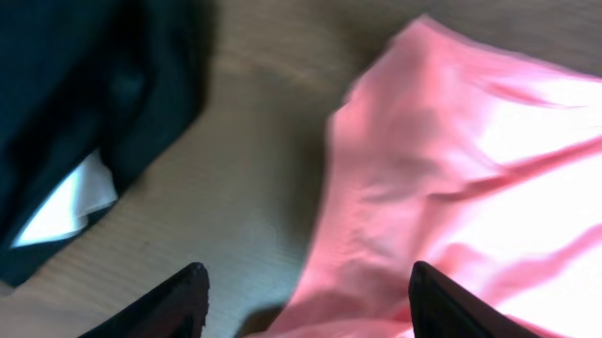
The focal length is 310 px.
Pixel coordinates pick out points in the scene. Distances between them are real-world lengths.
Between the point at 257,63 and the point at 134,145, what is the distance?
0.095 metres

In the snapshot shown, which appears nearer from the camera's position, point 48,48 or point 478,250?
point 48,48

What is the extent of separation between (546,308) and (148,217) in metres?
0.250

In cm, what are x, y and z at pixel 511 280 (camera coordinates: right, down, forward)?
(12.3, 6.6, 17.9)

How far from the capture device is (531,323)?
17.5 cm

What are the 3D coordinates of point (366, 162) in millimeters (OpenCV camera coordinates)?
(40, -4, 195)

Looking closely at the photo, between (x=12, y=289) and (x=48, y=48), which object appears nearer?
(x=48, y=48)

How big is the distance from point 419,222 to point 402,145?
5.0 centimetres

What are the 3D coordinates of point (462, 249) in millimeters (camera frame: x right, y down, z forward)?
(96, 48, 183)

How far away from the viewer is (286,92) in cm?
20.5

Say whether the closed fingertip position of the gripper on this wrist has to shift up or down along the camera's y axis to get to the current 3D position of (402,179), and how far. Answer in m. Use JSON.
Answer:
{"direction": "up", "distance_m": 0.027}

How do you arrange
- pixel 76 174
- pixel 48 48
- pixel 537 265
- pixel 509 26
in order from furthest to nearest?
1. pixel 509 26
2. pixel 537 265
3. pixel 76 174
4. pixel 48 48

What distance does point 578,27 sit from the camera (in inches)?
7.74

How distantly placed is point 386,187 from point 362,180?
1.5cm

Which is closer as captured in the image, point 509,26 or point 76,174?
point 76,174

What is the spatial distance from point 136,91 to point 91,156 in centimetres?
4.2

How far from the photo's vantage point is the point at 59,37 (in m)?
0.130

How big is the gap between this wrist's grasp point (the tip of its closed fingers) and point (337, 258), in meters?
0.098

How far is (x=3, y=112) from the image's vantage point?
0.119m

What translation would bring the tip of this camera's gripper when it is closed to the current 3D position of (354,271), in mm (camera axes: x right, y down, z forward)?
(32, 29, 91)

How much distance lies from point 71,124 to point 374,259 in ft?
0.583

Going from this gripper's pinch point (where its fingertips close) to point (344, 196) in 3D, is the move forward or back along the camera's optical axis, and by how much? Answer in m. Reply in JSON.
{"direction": "forward", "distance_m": 0.098}

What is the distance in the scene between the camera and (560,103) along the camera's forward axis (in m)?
0.191

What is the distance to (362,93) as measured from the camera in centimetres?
20.1

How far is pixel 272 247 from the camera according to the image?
0.192 metres

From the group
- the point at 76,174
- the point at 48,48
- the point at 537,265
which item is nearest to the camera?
the point at 48,48

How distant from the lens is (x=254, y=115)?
205 mm
